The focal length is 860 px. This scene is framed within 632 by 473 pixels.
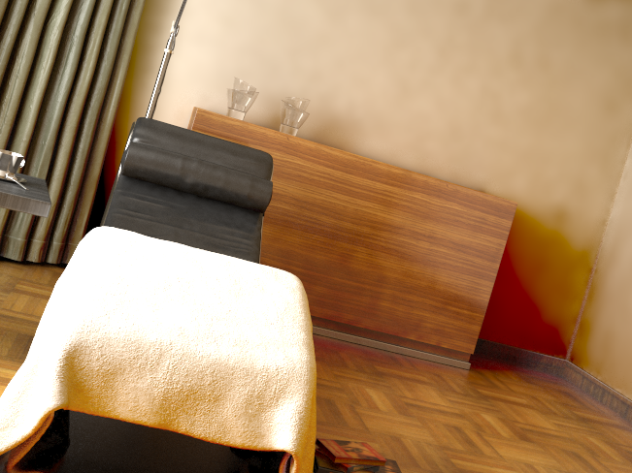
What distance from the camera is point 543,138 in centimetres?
477

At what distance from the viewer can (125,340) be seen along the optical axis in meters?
1.98

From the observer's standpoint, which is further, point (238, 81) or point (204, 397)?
point (238, 81)

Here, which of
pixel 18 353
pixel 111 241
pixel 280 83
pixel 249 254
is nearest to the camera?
pixel 111 241

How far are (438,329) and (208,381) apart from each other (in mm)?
2509

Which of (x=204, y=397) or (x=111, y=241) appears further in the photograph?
(x=111, y=241)

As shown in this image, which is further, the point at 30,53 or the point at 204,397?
the point at 30,53

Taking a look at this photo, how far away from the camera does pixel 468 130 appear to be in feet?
15.3

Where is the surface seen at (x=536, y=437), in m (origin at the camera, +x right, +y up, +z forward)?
(0.90, -0.82, 3.51)

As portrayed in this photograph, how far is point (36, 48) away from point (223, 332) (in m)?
2.23

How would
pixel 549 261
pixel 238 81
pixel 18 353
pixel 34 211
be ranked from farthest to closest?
pixel 549 261 > pixel 238 81 > pixel 18 353 > pixel 34 211

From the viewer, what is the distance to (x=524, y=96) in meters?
4.71

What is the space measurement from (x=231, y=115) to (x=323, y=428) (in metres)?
1.79

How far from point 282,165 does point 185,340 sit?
2129mm

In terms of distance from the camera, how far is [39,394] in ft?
6.32

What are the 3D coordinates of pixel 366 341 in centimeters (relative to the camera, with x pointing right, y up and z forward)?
(25, -52, 431)

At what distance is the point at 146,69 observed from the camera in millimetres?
4322

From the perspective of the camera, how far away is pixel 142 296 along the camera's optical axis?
6.91ft

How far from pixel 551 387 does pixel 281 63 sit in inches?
88.5

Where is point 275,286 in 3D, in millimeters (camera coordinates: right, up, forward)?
(-108, -133, 2349)

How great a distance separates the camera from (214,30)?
4.35 meters

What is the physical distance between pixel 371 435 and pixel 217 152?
1.26 metres

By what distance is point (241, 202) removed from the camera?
10.9ft
